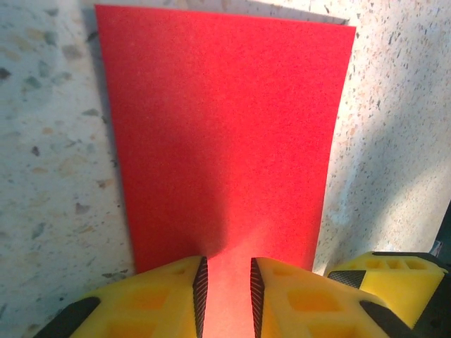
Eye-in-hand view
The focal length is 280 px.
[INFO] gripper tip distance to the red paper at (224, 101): 2 inches
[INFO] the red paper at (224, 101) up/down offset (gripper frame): up by 2 inches
